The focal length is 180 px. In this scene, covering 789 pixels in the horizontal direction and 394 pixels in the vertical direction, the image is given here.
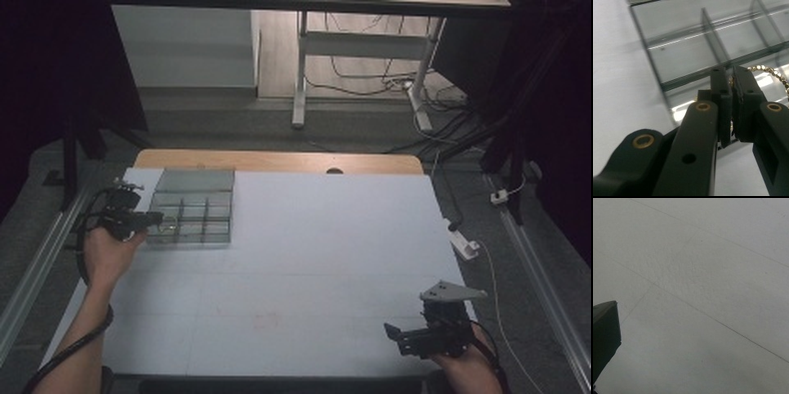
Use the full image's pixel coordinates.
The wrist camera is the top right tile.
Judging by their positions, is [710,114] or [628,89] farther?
[628,89]

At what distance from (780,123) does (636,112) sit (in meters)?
0.12

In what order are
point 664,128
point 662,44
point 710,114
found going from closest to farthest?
point 710,114, point 664,128, point 662,44

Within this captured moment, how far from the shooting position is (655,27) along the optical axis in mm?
182

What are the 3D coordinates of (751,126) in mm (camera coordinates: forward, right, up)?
(82, 29, -14)

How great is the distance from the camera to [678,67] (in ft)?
0.56

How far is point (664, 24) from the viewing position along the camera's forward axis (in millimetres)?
184

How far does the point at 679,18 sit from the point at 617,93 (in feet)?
0.32

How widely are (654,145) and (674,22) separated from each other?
0.15 metres

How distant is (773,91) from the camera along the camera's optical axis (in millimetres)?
166

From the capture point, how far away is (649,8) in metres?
0.19

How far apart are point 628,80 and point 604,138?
0.05m

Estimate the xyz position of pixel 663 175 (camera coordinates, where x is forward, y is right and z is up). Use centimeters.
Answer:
(4.9, -0.7, -2.1)

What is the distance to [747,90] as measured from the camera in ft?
0.26

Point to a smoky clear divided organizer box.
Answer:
(755, 37)

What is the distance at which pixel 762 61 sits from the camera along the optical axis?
6.88 inches

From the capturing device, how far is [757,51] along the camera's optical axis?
0.18 meters

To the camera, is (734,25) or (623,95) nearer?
(623,95)

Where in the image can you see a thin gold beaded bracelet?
(781, 79)
